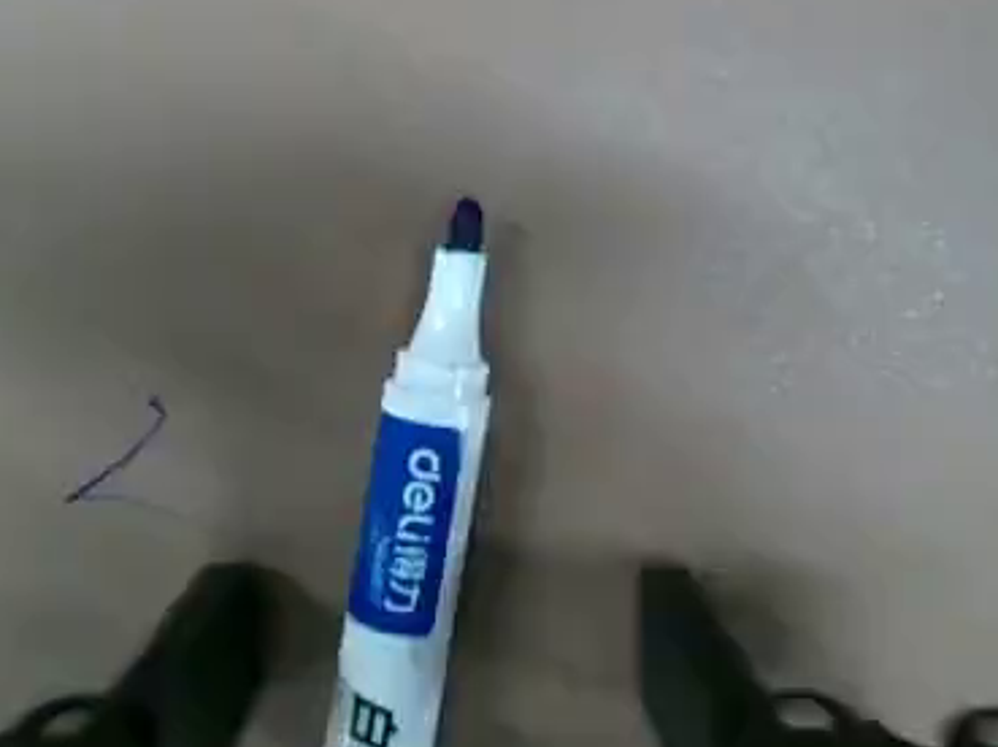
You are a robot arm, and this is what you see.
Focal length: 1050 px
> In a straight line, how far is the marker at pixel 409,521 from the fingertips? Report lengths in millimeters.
23 mm.
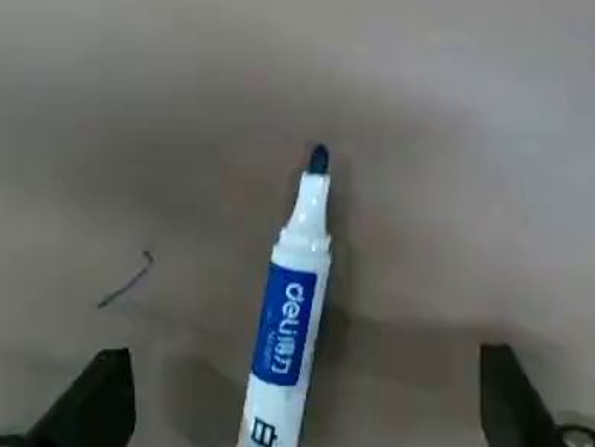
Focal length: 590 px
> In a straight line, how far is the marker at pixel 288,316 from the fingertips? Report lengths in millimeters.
20 mm.
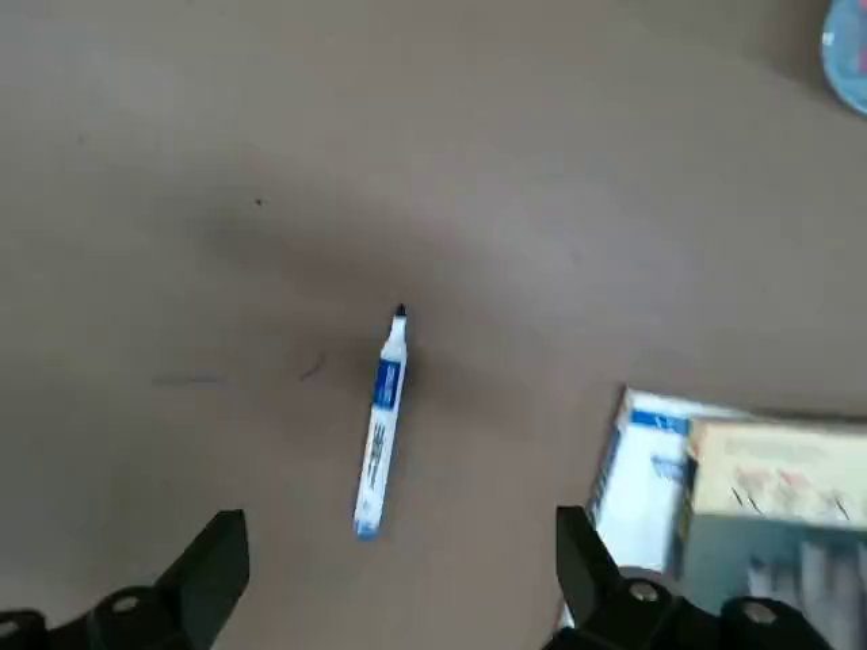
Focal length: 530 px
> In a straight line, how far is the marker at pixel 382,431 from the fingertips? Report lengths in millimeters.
141 mm.
